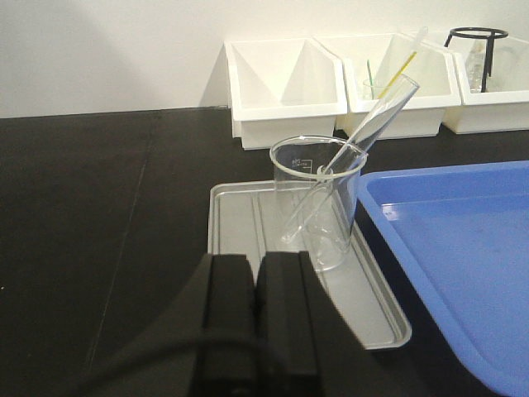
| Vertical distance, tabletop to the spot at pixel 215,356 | 181 millimetres |
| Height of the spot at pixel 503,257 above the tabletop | 0 millimetres |
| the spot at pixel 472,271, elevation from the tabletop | 0 millimetres |
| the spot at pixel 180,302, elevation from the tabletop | 180 millimetres |
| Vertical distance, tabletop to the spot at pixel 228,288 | 174 millimetres |
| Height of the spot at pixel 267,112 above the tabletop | 61 millimetres |
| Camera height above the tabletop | 245 millimetres |
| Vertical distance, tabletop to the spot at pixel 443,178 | 27 millimetres |
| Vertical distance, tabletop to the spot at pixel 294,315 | 177 millimetres |
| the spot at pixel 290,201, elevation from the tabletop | 70 millimetres |
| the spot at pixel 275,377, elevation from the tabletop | 181 millimetres |
